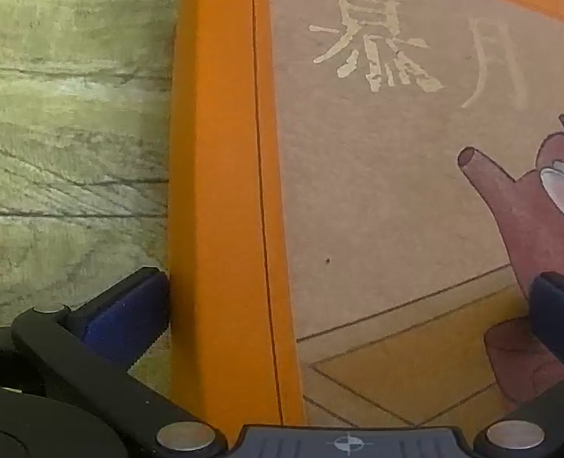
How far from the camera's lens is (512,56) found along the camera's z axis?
7.57 inches

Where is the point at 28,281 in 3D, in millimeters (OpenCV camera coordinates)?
(-104, 24, 212)

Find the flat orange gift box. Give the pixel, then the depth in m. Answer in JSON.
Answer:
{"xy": [425, 116], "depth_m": 0.169}

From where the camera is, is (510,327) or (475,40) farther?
(475,40)

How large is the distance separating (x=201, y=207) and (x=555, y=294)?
0.090 m

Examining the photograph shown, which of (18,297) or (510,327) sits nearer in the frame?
(510,327)

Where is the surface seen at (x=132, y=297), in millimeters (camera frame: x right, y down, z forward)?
(-35, 17, 127)

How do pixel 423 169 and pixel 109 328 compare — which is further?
pixel 423 169

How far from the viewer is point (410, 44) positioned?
18.0 cm

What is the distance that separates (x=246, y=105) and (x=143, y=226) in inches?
3.99

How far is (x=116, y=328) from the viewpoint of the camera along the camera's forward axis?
0.119 m

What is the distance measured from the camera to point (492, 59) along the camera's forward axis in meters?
0.189

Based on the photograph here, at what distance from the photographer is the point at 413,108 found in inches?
6.65

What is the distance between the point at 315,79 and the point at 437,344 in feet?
0.279

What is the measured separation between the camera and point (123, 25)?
0.900 feet

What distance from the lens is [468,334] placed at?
143 millimetres

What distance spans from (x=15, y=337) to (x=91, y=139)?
0.554ft

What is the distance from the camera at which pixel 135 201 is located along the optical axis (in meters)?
0.239
